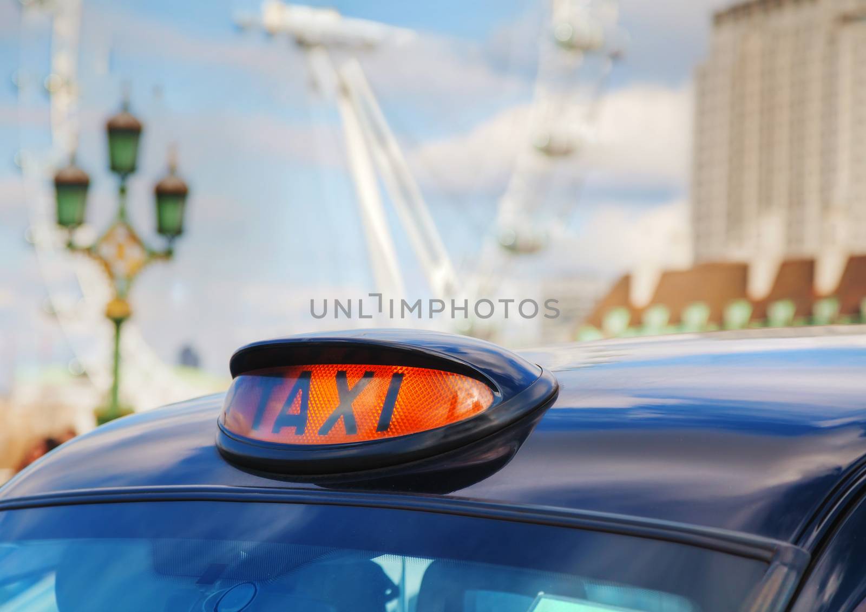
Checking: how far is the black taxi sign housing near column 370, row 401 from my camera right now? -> roughly 1.718 meters
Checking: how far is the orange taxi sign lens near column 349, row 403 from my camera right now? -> roughly 1.720 meters
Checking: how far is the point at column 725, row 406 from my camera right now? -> roughly 1.709 meters
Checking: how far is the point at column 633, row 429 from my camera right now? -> roughly 1.702 meters
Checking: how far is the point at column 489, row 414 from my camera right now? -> roughly 1.709 meters
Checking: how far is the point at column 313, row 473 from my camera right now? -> roughly 1.714 meters
